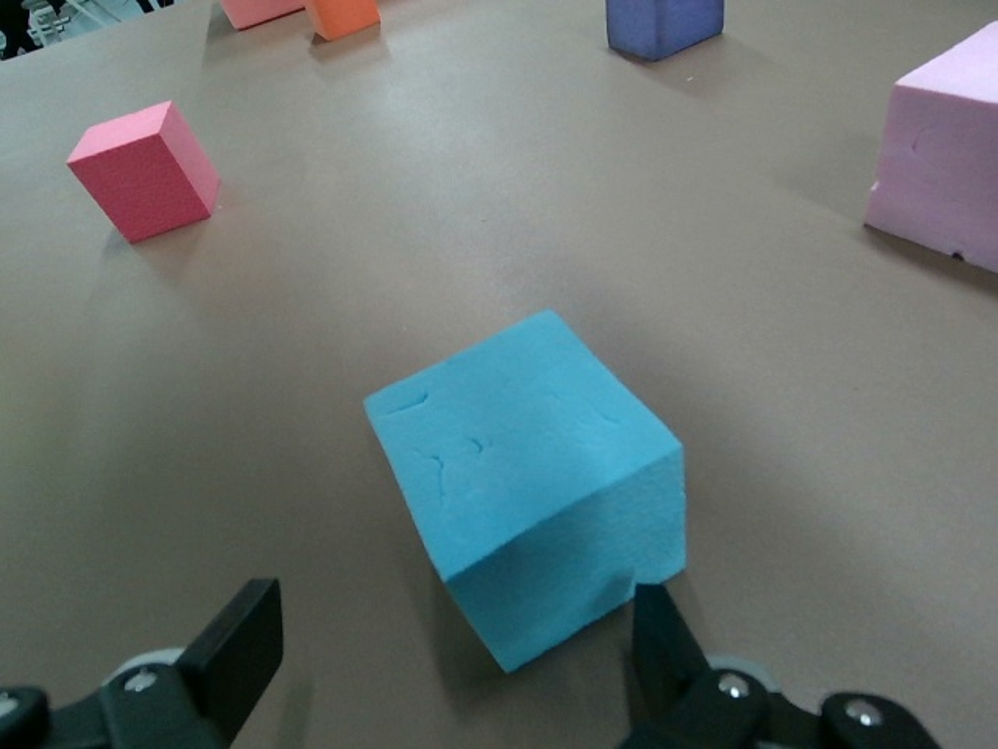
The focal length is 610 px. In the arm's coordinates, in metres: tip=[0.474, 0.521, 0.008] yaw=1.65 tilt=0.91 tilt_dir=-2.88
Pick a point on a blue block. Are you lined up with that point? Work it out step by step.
Blue block: pixel (649, 30)
Spot straight below the gripper: (463, 596)
Offset right in the picture ≈ 0.120 m
Offset up in the picture ≈ 0.389 m
Picture right, in the arm's axes = (cos(yaw), sin(yaw)) = (cos(1.65), sin(1.65)) = (-0.079, 0.997)
Picture up, in the arm's axes = (-sin(yaw), cos(yaw)) = (-0.997, -0.079)
Move = offset right · picture right + offset up · picture up = 0.120 · (-0.079, 0.997) + 0.389 · (-0.997, -0.079) = (-0.397, 0.089) m
Target = tip + move = (0.474, 0.521) + (-0.397, 0.089) = (0.077, 0.610) m
Distance to move = √((-0.397)² + 0.089²) = 0.407 m
Lined up (within 0.02 m)? 0.407 ≥ 0.02, so no
